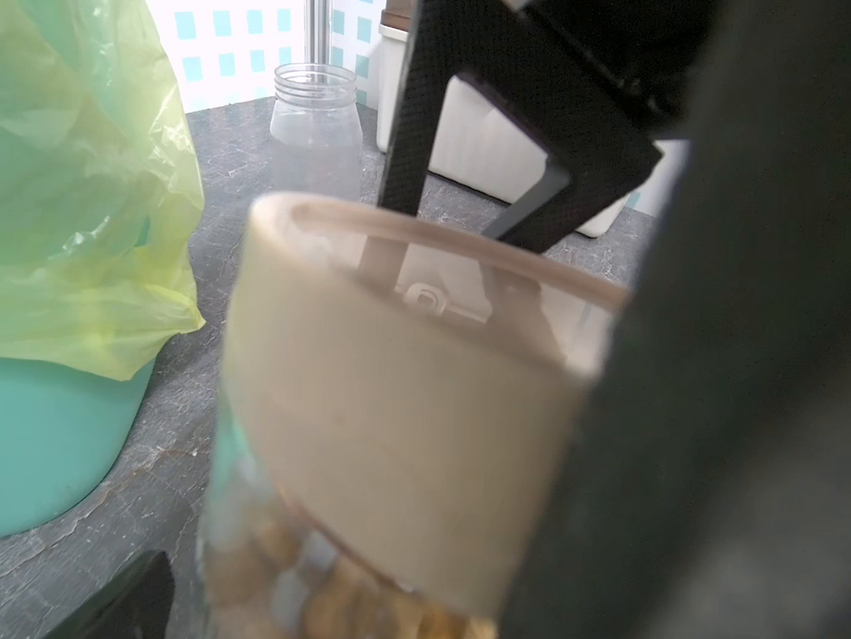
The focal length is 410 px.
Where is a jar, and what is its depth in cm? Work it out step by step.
Location: (315, 130)
Endpoints: (269, 129), (362, 133)
Size in pixels = √((362 − 269)² + (133 − 129)²) = 93 px
Real size ≈ 7.0 cm
Distance from the camera = focal length × real size ÷ size in pixels = 410 × 7.0 ÷ 93 = 30.9 cm
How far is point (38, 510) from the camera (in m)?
0.177
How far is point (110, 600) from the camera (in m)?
0.075
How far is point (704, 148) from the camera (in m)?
0.031
